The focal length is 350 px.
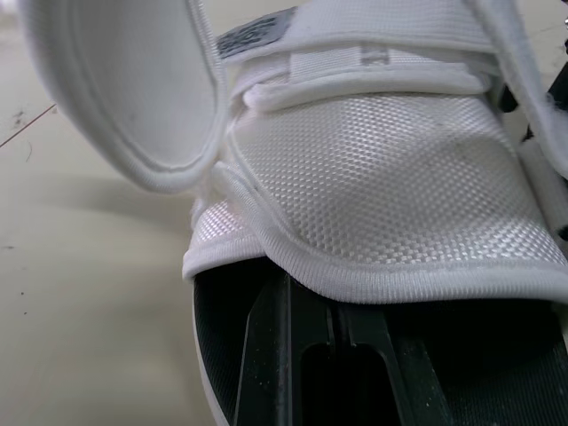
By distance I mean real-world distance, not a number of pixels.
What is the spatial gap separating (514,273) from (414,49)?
0.182 ft

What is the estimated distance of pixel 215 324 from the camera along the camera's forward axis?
0.081 meters

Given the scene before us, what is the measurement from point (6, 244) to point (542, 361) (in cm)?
17.3

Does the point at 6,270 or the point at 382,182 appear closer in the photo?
the point at 382,182

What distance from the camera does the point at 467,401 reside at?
0.069m

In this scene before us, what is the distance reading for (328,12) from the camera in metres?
0.091

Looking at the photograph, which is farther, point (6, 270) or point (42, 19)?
point (6, 270)

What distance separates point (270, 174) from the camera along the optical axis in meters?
0.078

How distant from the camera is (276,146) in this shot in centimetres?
8.2

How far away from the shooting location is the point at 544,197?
7.1 centimetres

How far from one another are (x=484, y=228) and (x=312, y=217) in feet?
0.106

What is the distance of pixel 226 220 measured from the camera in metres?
0.083

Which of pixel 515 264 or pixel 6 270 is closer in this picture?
pixel 515 264

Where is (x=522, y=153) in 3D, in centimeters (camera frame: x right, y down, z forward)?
(5.2, -1.3, 7.5)

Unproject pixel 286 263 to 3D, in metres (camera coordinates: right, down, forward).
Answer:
(0.000, 0.009, 0.066)

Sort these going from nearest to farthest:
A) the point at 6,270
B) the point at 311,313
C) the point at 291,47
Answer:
the point at 311,313, the point at 291,47, the point at 6,270

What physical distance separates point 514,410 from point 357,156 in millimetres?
60

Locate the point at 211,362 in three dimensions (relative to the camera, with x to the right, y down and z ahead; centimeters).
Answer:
(-1.6, 3.3, 7.7)

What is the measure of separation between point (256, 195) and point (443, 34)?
0.057m

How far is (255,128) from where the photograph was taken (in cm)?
8.8

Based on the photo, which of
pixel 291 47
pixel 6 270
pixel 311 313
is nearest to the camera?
pixel 311 313

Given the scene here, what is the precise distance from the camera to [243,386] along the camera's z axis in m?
0.054

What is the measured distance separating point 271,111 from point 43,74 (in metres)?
0.049
